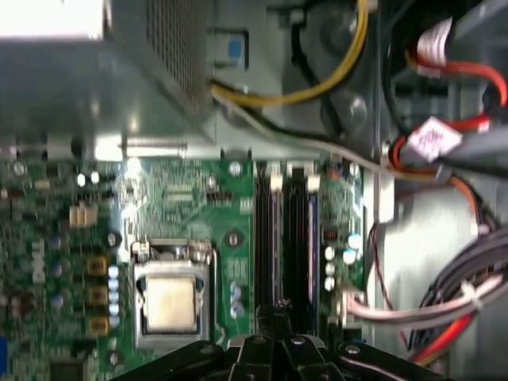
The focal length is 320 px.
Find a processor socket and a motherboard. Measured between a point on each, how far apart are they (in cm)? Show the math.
Processor socket: pixel (170, 297), depth ~ 19.0 cm
Motherboard: pixel (135, 259), depth ~ 19.2 cm
Offset across the image ~ 3.1 cm
Depth offset = 19.2 - 19.0 = 0.2 cm
Distance = sqrt(offset across the image**2 + depth offset**2) = sqrt(3.1**2 + 0.2**2) = 3.1 cm
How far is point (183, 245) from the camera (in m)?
0.19
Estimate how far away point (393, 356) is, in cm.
9.6
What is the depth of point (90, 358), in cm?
19.6
